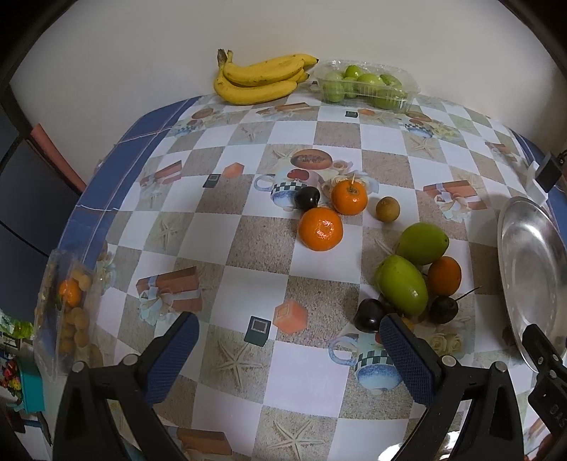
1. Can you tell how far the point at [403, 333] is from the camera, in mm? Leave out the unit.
82
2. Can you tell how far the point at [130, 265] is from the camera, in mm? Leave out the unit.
239
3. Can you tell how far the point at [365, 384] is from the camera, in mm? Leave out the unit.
151
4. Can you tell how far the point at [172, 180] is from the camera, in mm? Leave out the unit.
293
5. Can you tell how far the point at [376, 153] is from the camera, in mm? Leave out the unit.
257
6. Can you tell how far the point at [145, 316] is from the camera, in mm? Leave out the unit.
206
